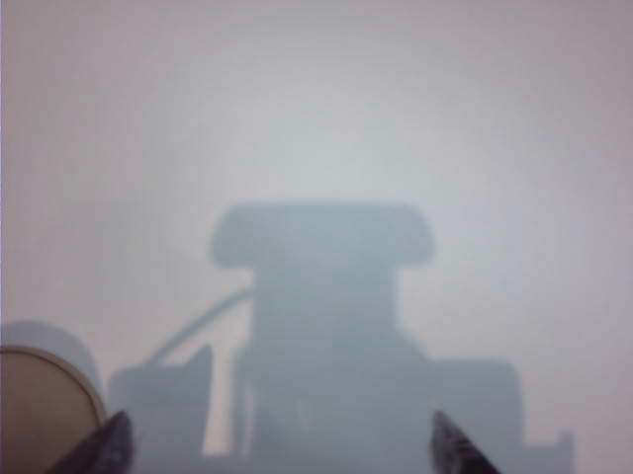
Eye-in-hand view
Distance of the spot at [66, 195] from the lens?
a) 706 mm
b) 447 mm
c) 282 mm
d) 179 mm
d)
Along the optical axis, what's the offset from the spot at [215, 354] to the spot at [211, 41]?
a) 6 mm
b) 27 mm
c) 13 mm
b)
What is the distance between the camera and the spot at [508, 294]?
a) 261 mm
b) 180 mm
b)
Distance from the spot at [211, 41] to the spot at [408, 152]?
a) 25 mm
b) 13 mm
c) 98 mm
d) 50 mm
c)
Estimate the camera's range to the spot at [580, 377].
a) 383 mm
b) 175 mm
b)
